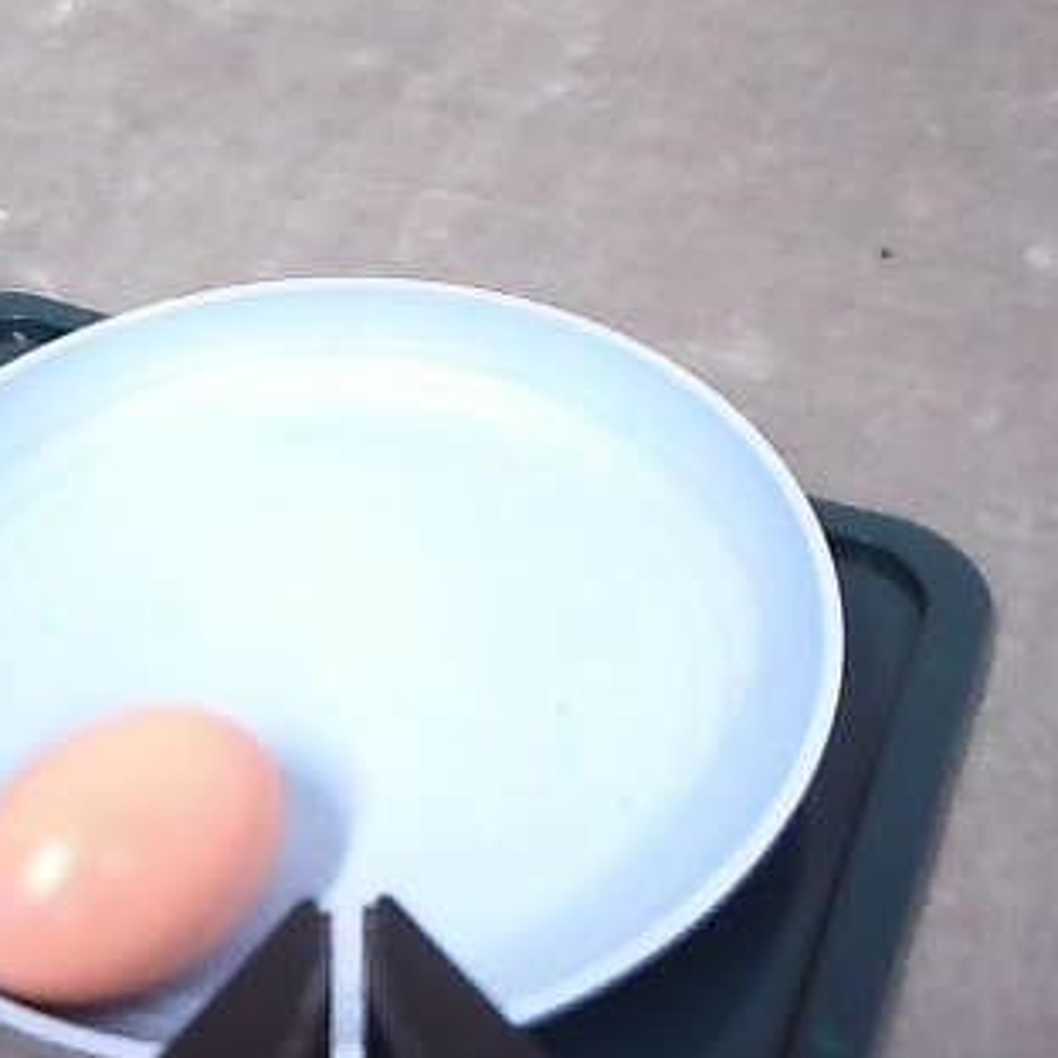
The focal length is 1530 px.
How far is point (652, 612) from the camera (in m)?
0.307
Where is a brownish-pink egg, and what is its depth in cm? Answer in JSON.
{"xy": [120, 852], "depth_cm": 24.0}
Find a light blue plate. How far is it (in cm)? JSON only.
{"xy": [459, 544], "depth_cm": 32.8}
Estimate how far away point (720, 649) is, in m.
0.295
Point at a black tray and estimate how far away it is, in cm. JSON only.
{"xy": [730, 1052], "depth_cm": 25.0}
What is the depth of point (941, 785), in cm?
28.0
